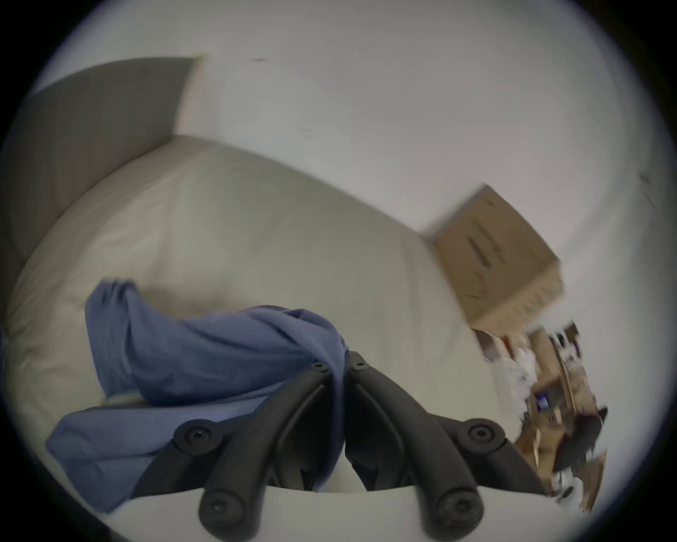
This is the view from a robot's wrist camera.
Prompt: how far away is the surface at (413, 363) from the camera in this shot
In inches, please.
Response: Looks like 17.6in.

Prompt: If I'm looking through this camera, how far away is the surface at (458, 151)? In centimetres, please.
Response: Around 73.2cm.

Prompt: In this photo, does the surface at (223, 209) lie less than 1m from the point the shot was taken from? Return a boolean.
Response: true

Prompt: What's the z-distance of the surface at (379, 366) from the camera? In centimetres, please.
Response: Around 39.4cm.

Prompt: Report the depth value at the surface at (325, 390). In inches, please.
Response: Somewhere near 3.1in.

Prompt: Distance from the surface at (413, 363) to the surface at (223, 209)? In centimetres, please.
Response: About 62.0cm, straight-line.

